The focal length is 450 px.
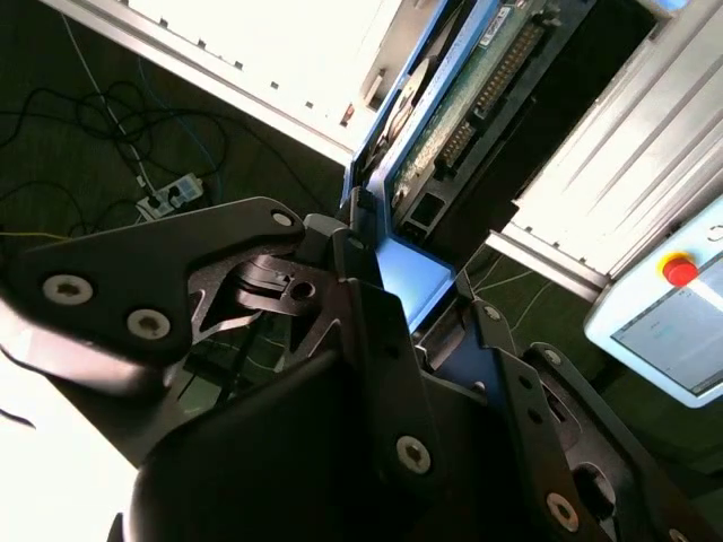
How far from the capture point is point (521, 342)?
65.47 inches

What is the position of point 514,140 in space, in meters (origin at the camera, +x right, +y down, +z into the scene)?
(0.038, -0.031, 0.109)

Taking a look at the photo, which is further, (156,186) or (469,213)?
(156,186)

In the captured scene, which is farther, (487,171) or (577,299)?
(577,299)

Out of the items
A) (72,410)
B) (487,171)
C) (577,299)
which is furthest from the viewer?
(577,299)

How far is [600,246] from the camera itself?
1.691 feet

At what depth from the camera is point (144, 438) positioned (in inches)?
2.48

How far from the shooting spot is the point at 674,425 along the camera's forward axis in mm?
1812

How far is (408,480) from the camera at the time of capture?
6.2 cm

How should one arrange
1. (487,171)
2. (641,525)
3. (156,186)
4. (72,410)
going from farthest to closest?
(156,186) > (487,171) > (641,525) > (72,410)

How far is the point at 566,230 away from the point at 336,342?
1.597ft

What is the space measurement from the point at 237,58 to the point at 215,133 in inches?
37.56

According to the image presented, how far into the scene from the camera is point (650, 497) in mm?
87

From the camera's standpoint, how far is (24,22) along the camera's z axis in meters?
1.208

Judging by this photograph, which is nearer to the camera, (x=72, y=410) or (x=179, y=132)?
(x=72, y=410)

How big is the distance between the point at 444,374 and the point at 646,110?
452 millimetres

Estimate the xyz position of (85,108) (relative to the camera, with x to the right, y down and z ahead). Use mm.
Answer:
(-817, -475, 1315)

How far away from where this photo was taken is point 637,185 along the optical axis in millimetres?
476

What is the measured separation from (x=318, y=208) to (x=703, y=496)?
1.912 m

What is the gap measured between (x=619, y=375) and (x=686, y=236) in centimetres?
145.6

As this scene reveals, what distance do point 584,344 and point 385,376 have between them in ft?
5.847

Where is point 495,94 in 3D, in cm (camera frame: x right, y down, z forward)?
(3.3, -4.3, 10.9)

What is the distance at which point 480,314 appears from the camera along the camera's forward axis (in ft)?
0.403
